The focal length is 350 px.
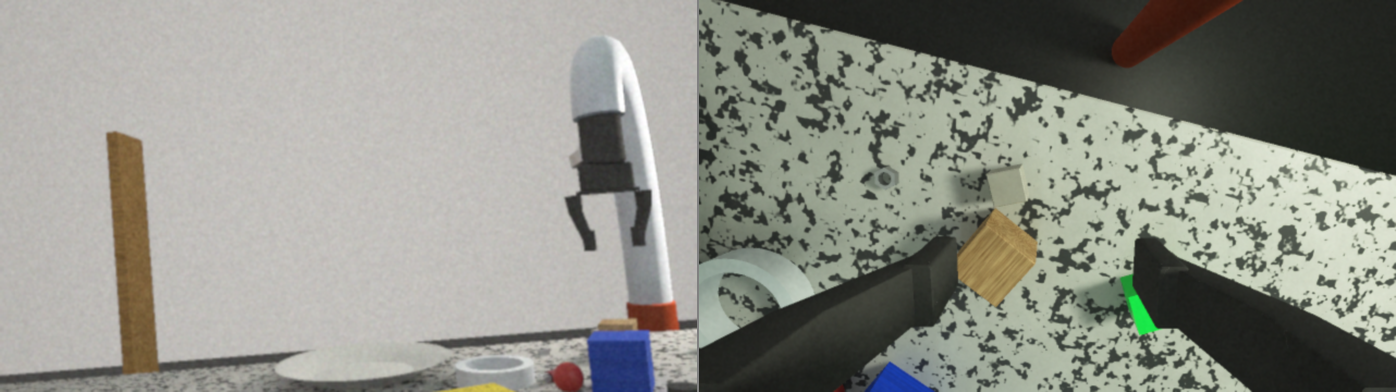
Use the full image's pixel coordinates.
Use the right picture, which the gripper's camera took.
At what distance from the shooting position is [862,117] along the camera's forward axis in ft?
0.906

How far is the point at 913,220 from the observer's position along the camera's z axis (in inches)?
11.62

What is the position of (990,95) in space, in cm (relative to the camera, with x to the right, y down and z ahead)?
(-4.5, -7.9, 27.2)

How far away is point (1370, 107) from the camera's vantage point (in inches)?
39.45

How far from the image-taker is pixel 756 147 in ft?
0.925

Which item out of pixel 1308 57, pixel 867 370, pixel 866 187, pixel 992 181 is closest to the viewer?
pixel 992 181

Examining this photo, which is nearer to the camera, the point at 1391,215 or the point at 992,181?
the point at 992,181

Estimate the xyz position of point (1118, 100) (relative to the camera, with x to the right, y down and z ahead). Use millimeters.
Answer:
(204, -276, 1001)

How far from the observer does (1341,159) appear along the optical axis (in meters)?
1.035

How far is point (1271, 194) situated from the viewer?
28.9cm

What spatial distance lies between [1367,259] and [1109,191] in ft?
0.776

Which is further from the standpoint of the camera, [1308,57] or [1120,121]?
[1308,57]

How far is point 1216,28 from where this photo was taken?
95.7 cm

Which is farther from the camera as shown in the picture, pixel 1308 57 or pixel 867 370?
pixel 1308 57

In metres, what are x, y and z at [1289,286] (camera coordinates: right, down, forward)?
(0.215, 0.081, 0.307)

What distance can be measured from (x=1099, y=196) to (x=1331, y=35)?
43.16 inches

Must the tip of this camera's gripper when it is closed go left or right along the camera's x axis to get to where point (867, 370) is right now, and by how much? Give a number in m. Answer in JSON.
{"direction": "left", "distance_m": 0.171}

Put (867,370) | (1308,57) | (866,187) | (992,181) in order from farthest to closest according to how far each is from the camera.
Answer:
(1308,57) → (867,370) → (866,187) → (992,181)

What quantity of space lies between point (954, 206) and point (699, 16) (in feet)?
0.773

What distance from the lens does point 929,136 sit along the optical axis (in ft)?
0.917

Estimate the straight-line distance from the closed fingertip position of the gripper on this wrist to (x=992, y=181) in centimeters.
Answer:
12.9

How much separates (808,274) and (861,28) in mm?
901

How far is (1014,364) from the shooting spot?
0.326 metres

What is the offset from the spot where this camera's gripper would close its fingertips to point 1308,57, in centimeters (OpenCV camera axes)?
(73.6, -41.9, 82.8)

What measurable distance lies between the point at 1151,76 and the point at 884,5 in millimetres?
767

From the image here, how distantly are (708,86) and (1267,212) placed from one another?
465 mm
